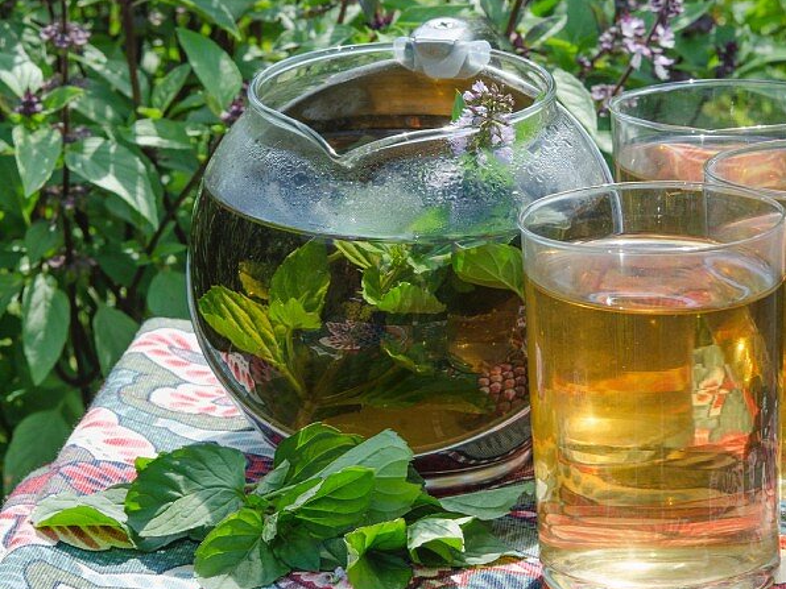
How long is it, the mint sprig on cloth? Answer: 13.2 centimeters
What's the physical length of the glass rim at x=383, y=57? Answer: 9.4 centimeters
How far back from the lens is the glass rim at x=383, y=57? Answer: 74.9 centimeters
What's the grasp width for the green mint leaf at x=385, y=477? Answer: 2.2 centimeters
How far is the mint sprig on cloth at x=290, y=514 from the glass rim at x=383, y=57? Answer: 15.2 centimeters
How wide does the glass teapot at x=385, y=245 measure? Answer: 12.0 centimeters
